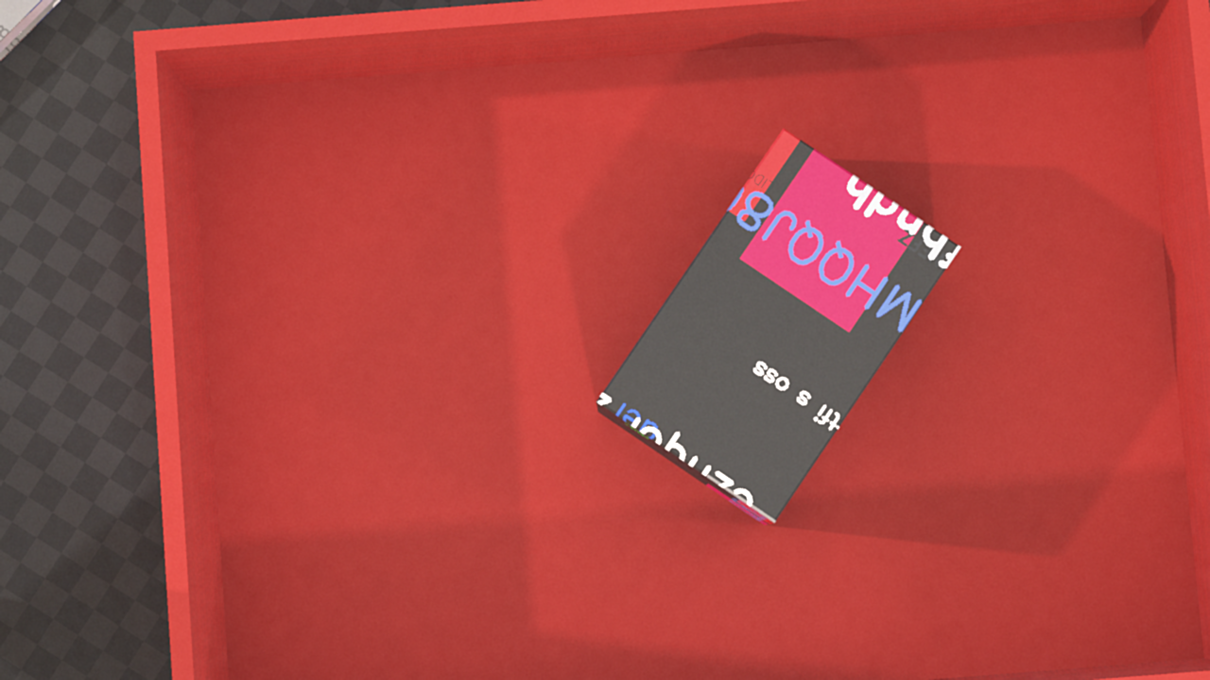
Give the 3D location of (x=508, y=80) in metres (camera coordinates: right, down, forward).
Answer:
(-0.037, -0.100, 0.913)

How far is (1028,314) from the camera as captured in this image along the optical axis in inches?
35.59

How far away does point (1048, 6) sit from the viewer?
88.3 cm

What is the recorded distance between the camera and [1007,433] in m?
0.900

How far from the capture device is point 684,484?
899mm

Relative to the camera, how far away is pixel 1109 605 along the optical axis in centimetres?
89.4

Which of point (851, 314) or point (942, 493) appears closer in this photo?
point (851, 314)

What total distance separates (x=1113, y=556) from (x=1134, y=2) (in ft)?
0.682

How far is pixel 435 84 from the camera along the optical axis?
91.4 centimetres

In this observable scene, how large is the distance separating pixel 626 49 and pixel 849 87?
0.087 meters

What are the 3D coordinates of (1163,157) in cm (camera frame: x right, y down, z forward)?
(21.0, -6.9, 89.5)

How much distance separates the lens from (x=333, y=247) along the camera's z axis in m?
0.908

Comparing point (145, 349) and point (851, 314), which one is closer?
point (851, 314)

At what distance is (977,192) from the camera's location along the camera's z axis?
90.8 centimetres

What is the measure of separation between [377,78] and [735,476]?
8.41 inches

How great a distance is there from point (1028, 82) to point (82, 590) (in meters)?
0.409
